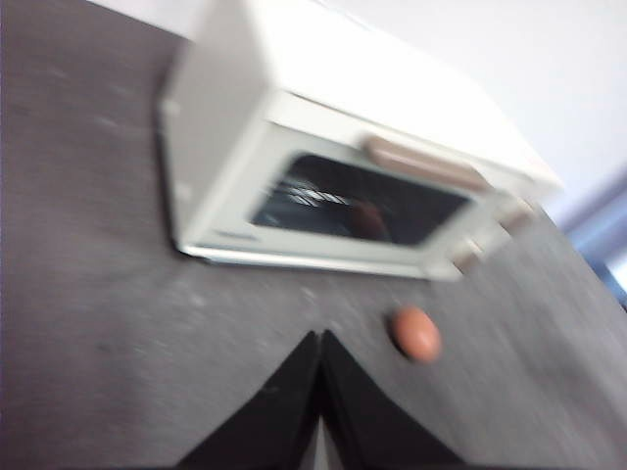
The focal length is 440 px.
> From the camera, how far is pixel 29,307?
Approx. 0.312 metres
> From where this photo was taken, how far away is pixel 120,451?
Approx. 0.283 metres
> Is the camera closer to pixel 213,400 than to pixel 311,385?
No
